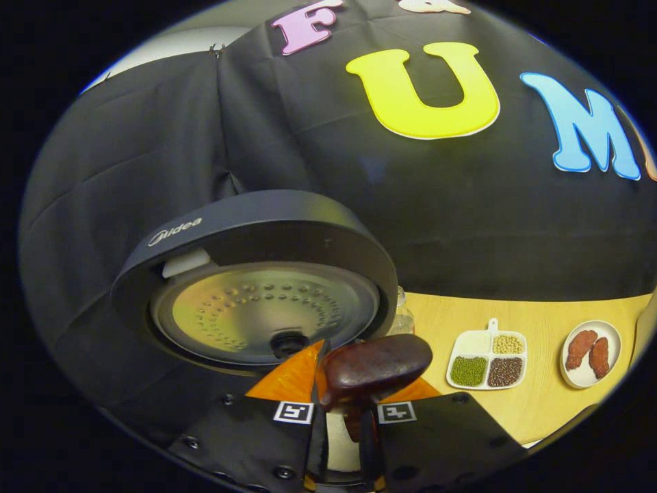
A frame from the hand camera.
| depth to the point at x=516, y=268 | 39.4 centimetres |
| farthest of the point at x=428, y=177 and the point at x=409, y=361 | The point at x=428, y=177 |
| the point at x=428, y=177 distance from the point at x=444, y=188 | 4.7 centimetres |
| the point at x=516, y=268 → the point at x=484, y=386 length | 34.2 centimetres |
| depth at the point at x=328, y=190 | 58.5 centimetres |
